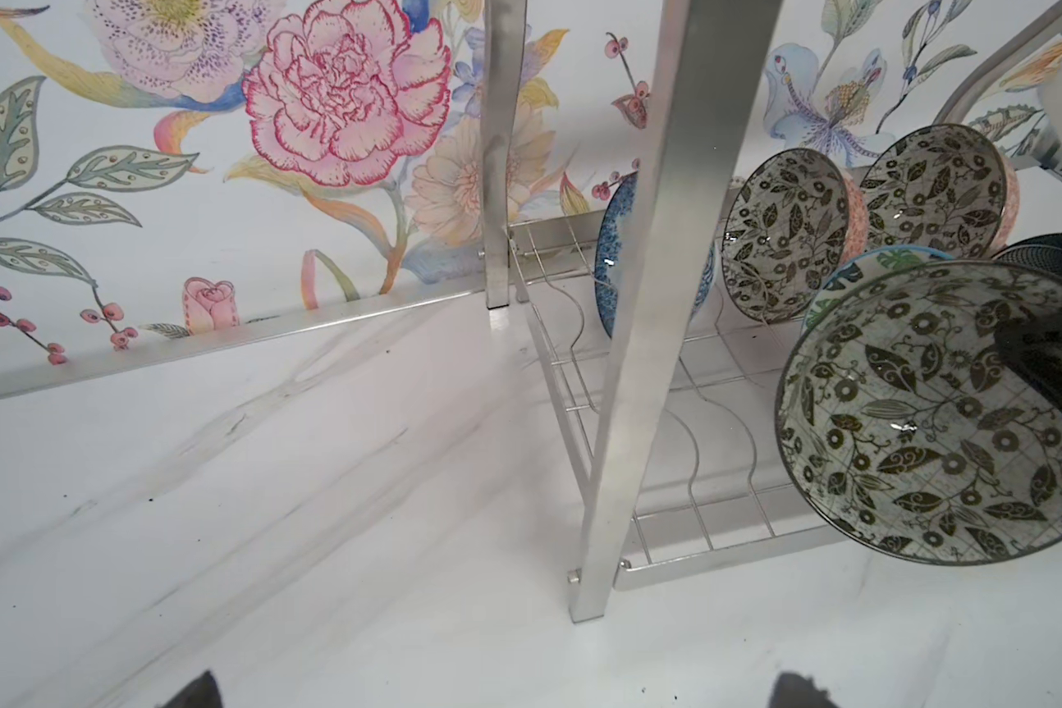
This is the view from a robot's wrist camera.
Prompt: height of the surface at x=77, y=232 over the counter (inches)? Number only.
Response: 4

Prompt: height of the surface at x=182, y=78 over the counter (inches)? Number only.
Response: 7

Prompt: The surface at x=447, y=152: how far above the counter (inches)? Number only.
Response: 4

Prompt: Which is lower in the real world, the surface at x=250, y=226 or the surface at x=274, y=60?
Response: surface at x=250, y=226

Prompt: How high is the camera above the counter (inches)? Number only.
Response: 14

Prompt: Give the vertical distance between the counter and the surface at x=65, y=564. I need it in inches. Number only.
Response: 0

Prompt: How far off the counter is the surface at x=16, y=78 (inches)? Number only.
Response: 8

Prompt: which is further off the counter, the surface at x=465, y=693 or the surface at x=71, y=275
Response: surface at x=71, y=275

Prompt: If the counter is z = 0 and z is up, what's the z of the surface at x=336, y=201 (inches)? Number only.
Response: 3

